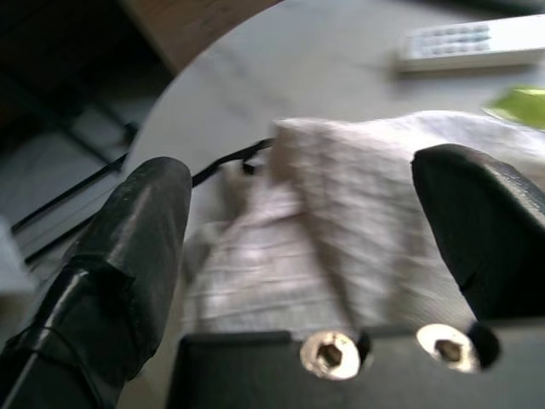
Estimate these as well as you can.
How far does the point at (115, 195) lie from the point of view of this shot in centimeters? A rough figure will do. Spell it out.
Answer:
Seven centimetres.
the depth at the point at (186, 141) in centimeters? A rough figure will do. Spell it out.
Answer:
Thirty-six centimetres.
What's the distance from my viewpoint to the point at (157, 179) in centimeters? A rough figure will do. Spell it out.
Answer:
Eight centimetres.
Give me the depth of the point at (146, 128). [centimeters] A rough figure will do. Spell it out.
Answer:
Forty centimetres.
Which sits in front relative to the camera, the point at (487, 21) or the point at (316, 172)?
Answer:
The point at (316, 172).
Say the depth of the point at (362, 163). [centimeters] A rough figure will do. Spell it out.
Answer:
Eighteen centimetres.
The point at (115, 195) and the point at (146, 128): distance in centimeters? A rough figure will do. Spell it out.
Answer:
Thirty-six centimetres.
